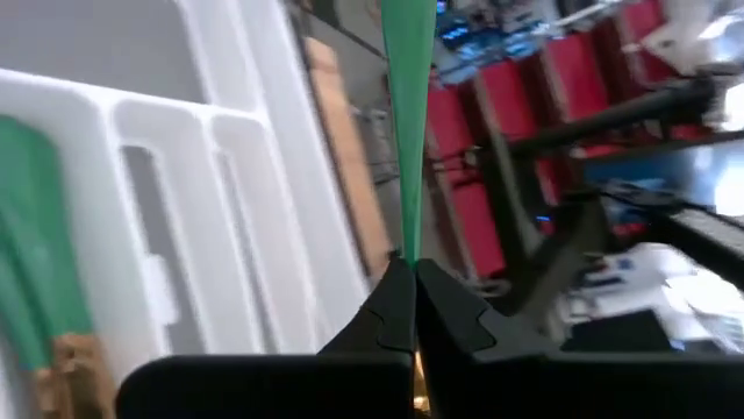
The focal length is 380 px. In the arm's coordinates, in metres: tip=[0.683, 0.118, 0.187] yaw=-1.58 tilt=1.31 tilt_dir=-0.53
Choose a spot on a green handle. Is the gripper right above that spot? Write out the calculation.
Green handle: at (407, 227)
Going straight down, the gripper lands at: (88, 354)
Gap right in the image ≈ -0.016 m (as if seen from straight overhead; perspective puts the point's pixel right of the landing spot)
Gap up in the image ≈ 0.006 m
Image right, in the arm's axes = (cos(yaw), sin(yaw)) = (cos(-1.58), sin(-1.58)) = (-0.009, -1.000)
Image up, in the arm's axes = (-sin(yaw), cos(yaw)) = (1.000, -0.009)
Move = gap right × image right + gap up × image up = -0.016 × (-0.009, -1.000) + 0.006 × (1.000, -0.009) = (0.006, 0.016) m
Goal = tip + move = (0.683, 0.118) + (0.006, 0.016) = (0.689, 0.134) m
Distance to move = √(0.006² + 0.016²) = 0.017 m
Lined up (within 0.02 m)? 0.017 < 0.02, so yes
